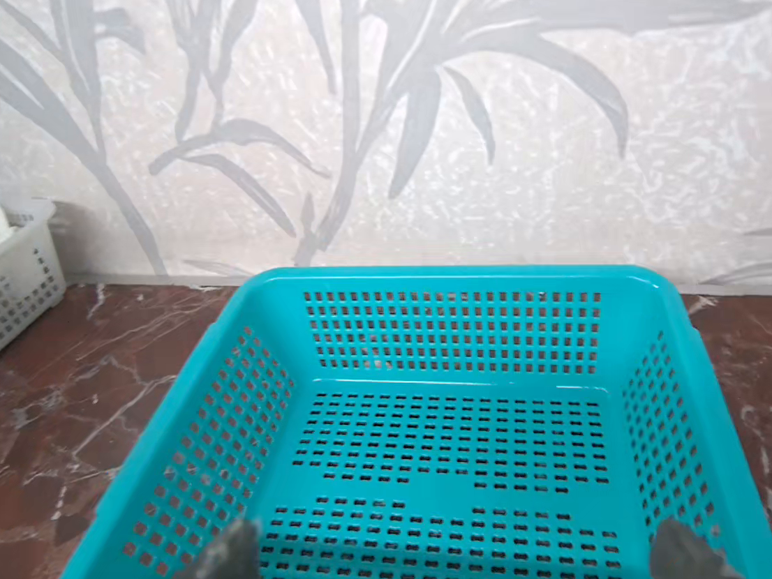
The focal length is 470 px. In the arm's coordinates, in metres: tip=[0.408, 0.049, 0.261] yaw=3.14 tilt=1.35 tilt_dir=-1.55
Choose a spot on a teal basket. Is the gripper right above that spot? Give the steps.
Teal basket: pixel (451, 277)
Spot straight below the gripper: below the picture
Gap right in the picture ≈ -0.011 m
Gap up in the picture ≈ 0.256 m
Picture right, in the arm's axes = (cos(yaw), sin(yaw)) = (cos(3.14), sin(3.14)) = (-1.000, 0.002)
Picture up, in the arm's axes = (-sin(yaw), cos(yaw)) = (-0.002, -1.000)
Move = gap right * picture right + gap up * picture up = -0.011 * (-1.000, 0.002) + 0.256 * (-0.002, -1.000) = (0.010, -0.256) m
Goal = tip + move = (0.408, 0.049) + (0.010, -0.256) = (0.418, -0.207) m
Length of the move = sqrt(0.010^2 + (-0.256)^2) = 0.256 m
Lined up (within 0.02 m)? 0.256 >= 0.02, so no
